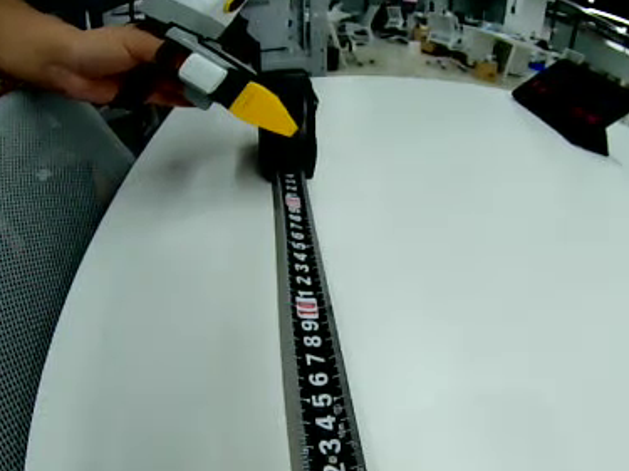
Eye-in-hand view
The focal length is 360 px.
> Estimate the real-world distance between the spot at x=329, y=312 and the spot at x=495, y=91. Measure in cm.
57.6 centimetres
> Let me know the depth of the spot at x=210, y=79. Measure in cm.
24.0 centimetres
> please estimate depth for the spot at x=366, y=223
Measure in cm.
23.0 centimetres
